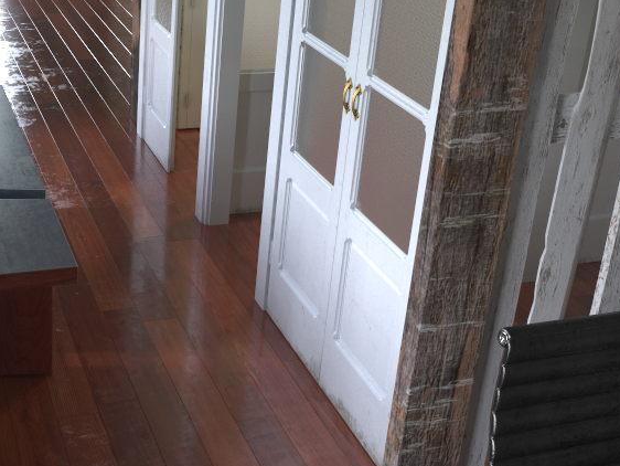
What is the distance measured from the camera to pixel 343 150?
10.5 feet

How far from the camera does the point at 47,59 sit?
6.78 meters

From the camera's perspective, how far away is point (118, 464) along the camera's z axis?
307 cm

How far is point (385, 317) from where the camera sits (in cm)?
308

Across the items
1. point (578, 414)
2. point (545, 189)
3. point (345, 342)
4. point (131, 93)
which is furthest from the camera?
point (131, 93)

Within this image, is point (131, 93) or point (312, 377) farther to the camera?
point (131, 93)

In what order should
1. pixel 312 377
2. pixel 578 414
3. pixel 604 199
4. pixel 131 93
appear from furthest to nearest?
pixel 131 93, pixel 604 199, pixel 312 377, pixel 578 414

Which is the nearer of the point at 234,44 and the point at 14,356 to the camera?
the point at 14,356

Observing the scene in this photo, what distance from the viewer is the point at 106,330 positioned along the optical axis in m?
3.73

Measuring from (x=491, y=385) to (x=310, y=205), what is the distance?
3.83ft

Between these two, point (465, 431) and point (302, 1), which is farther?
point (302, 1)

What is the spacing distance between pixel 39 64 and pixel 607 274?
503cm

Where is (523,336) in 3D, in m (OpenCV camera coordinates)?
(0.42, 0.20, 2.04)

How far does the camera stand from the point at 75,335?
3.68 m

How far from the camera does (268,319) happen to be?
155 inches

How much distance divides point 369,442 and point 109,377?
0.94m

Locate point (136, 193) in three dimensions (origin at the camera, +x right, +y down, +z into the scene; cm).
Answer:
(-88, -20, 488)

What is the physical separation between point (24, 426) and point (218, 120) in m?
1.77

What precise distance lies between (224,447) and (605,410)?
1395 millimetres

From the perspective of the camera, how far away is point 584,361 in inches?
83.4

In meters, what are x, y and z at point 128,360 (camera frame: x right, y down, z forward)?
(-0.66, 0.47, 3.57)

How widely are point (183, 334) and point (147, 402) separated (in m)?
0.46

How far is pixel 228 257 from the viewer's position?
437cm
